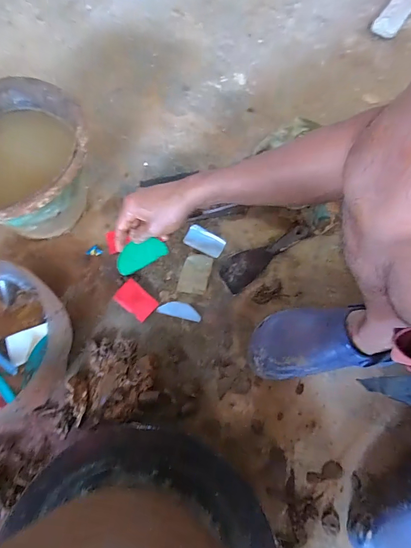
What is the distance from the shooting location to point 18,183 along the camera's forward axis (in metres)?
0.533

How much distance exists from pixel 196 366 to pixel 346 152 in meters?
0.366

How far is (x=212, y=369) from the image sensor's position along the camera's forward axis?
0.530 m

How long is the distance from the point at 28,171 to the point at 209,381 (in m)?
0.475

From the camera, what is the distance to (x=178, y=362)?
52.6 cm

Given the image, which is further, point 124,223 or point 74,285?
point 74,285

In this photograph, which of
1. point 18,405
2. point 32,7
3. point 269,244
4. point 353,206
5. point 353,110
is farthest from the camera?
point 32,7

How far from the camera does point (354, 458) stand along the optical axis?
0.496 m

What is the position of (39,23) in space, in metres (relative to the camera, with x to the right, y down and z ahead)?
(-0.431, -0.630, 0.844)

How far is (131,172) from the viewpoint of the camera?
681 mm

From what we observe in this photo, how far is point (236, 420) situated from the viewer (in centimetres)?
50.1

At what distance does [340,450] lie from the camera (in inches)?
19.69

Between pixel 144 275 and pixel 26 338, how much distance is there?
0.230m

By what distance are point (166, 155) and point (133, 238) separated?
0.890 ft

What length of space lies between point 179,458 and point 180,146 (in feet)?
1.969

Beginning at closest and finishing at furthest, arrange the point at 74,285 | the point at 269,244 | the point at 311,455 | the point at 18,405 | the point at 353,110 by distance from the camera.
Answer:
the point at 18,405
the point at 311,455
the point at 74,285
the point at 269,244
the point at 353,110

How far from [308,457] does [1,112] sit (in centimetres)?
77.0

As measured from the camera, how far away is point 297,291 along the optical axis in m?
0.605

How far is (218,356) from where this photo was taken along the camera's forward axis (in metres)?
0.540

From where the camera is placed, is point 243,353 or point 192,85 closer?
point 243,353

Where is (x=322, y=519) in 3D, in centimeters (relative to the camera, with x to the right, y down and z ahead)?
(17.0, 36.5, 45.5)

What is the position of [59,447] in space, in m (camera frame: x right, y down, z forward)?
(-0.229, 0.275, 0.454)
